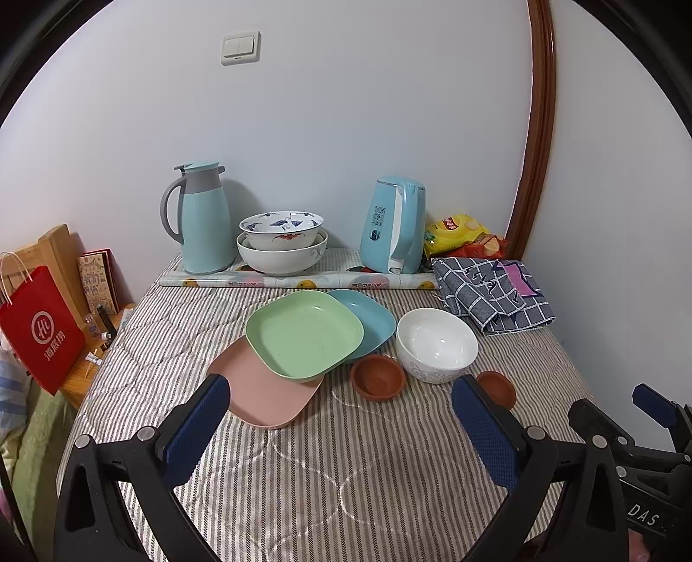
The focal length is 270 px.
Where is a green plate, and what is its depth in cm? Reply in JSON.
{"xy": [303, 332], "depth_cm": 37.4}
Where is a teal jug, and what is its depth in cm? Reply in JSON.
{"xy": [205, 233], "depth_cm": 48.8}
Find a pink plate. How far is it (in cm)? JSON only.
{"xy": [267, 400], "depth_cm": 31.1}
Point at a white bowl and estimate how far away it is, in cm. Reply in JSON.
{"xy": [436, 344], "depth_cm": 39.4}
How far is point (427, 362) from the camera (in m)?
0.382
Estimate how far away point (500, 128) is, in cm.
52.0
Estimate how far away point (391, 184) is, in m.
0.488
